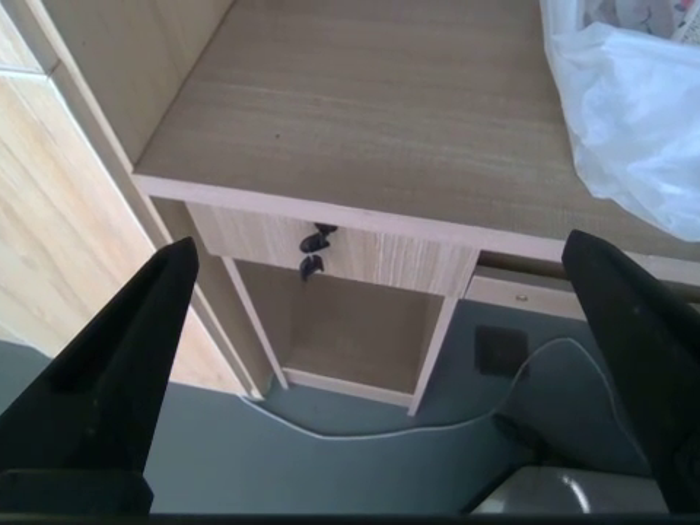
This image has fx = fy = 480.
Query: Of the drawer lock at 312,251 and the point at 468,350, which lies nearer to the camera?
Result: The drawer lock at 312,251 is closer to the camera.
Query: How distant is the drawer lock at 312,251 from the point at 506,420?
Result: That's roughly 754 millimeters.
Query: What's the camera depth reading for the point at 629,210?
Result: The camera is 388 millimeters from the point at 629,210.
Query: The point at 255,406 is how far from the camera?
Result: The depth is 1032 millimeters.
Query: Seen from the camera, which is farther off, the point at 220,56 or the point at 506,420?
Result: That would be the point at 506,420.
